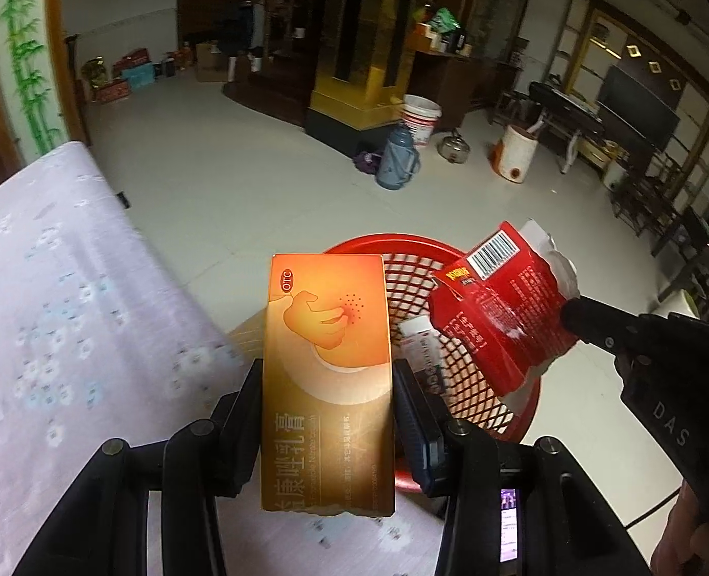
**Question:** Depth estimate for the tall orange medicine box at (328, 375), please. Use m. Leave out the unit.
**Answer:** 0.105

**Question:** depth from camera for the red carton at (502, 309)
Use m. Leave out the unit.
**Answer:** 0.159

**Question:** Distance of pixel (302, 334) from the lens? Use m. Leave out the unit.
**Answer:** 0.110

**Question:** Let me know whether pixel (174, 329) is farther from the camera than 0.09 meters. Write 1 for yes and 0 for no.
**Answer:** 1

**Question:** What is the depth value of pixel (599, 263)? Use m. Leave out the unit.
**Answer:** 1.770

